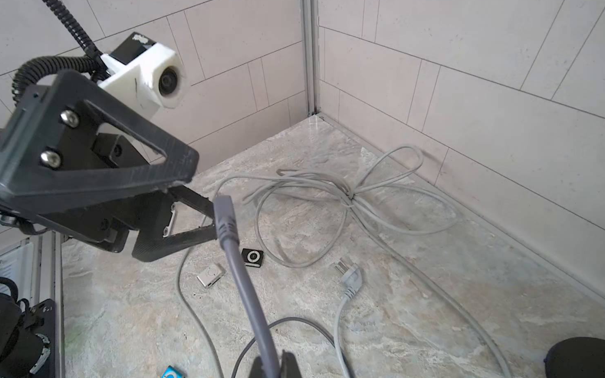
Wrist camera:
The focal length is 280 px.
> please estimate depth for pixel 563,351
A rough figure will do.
37cm
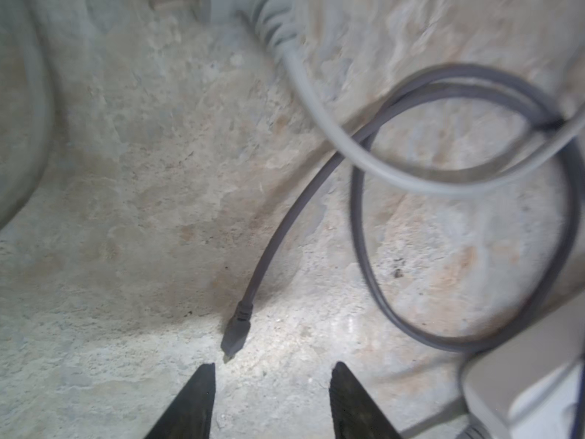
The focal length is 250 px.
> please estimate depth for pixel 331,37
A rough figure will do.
12cm
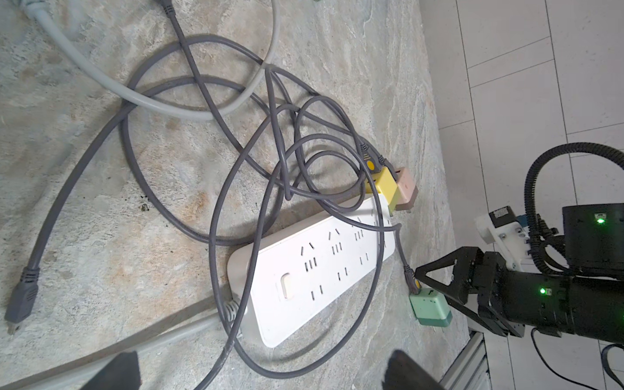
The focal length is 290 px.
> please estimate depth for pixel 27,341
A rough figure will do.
13cm
